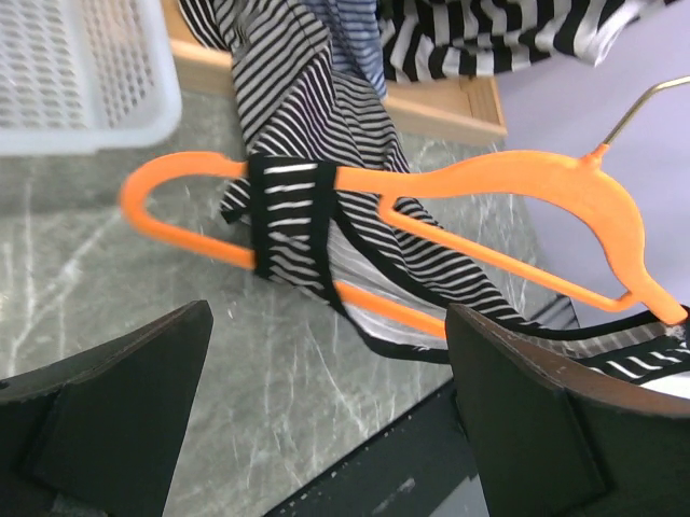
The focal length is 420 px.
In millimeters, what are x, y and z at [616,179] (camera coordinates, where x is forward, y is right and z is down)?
(684, 447, -134)

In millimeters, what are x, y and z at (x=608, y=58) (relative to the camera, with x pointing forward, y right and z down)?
(650, 413, -316)

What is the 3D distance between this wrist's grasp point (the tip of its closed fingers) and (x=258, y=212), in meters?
0.09

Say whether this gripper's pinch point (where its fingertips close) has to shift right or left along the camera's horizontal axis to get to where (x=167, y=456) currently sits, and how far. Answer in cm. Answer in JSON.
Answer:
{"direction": "left", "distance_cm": 4.2}

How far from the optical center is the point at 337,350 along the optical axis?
468 mm

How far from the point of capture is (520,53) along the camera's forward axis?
17.71 inches

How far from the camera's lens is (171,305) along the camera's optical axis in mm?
374

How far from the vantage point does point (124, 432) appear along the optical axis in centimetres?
9.2

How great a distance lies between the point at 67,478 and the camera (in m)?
0.07

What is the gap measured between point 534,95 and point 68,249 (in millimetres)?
748

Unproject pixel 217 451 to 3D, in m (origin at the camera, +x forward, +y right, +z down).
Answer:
(0.373, -0.112, 0.170)

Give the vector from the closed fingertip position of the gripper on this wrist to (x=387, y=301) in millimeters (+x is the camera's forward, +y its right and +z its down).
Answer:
(120, 34, 8)

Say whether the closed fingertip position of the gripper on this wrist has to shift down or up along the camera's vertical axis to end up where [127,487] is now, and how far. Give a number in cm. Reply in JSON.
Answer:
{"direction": "down", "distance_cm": 3.3}

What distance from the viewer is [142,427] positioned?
3.96 inches

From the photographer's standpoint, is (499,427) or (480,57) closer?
(499,427)

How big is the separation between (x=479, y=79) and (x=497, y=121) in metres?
0.08

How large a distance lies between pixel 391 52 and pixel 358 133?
14.4 cm

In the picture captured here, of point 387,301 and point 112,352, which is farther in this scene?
point 387,301

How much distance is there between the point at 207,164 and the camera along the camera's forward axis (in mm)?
211

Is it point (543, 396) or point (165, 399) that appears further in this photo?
point (165, 399)

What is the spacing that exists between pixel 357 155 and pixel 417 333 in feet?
0.76

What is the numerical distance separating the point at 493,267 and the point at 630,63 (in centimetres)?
37.0

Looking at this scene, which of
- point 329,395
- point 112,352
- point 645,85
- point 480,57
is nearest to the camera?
point 112,352

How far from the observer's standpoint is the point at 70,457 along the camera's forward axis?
0.243ft

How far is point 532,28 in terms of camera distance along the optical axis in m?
0.43

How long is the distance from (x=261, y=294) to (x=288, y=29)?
26.3 centimetres

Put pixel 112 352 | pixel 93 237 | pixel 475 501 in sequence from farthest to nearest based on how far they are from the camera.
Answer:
pixel 475 501
pixel 93 237
pixel 112 352
